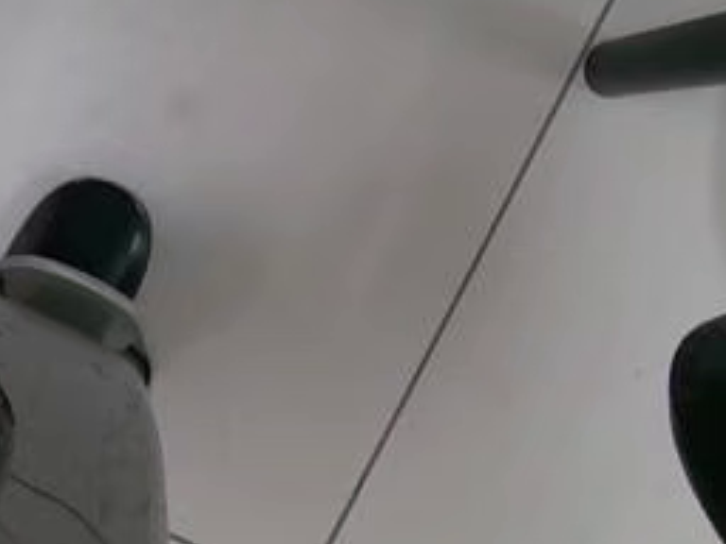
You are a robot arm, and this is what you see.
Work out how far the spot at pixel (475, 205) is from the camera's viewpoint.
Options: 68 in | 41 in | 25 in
25 in
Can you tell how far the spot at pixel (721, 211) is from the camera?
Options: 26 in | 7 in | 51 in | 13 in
26 in
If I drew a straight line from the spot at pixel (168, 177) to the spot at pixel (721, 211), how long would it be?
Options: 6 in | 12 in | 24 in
12 in
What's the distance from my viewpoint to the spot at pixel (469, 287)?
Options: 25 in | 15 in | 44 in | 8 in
25 in
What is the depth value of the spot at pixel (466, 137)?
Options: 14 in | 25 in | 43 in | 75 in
25 in
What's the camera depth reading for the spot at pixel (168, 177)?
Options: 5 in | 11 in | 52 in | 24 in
24 in
